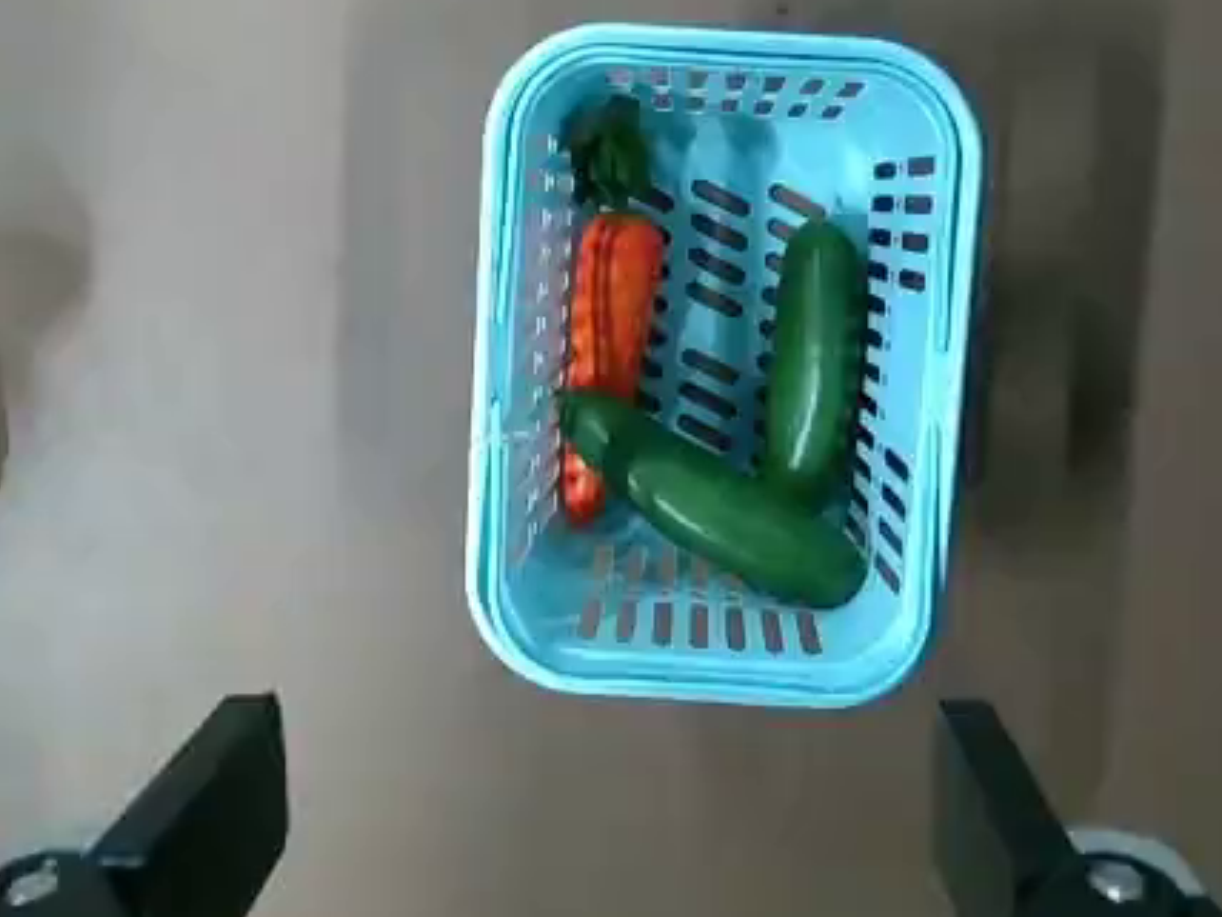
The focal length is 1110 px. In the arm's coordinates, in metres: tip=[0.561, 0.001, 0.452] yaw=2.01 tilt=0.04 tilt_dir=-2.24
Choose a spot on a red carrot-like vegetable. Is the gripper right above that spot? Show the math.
Red carrot-like vegetable: pixel (612, 329)
Going straight down, the gripper lands at: (680, 356)
Offset right in the image ≈ -0.033 m
Offset up in the image ≈ 0.018 m
Image right, in the arm's axes = (cos(yaw), sin(yaw)) = (cos(2.01), sin(2.01)) = (-0.425, 0.905)
Image up, in the arm's axes = (-sin(yaw), cos(yaw)) = (-0.905, -0.425)
Move = offset right · image right + offset up · image up = -0.033 · (-0.425, 0.905) + 0.018 · (-0.905, -0.425) = (-0.002, -0.038) m
Goal = tip + move = (0.561, 0.001) + (-0.002, -0.038) = (0.559, -0.037) m
Length of the move = √((-0.002)² + (-0.038)²) = 0.038 m
Lined up (within 0.02 m)? 0.038 ≥ 0.02, so no
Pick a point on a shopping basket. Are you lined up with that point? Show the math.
Shopping basket: pixel (915, 432)
Going straight down, the gripper lands at: (680, 356)
Offset right in the image ≈ 0.104 m
Offset up in the image ≈ -0.021 m
Image right, in the arm's axes = (cos(yaw), sin(yaw)) = (cos(2.01), sin(2.01)) = (-0.425, 0.905)
Image up, in the arm's axes = (-sin(yaw), cos(yaw)) = (-0.905, -0.425)
Move = offset right · image right + offset up · image up = 0.104 · (-0.425, 0.905) + (-0.021) · (-0.905, -0.425) = (-0.025, 0.103) m
Goal = tip + move = (0.561, 0.001) + (-0.025, 0.103) = (0.536, 0.104) m
Length of the move = √((-0.025)² + 0.103²) = 0.106 m
Lined up (within 0.02 m)? 0.106 ≥ 0.02, so no
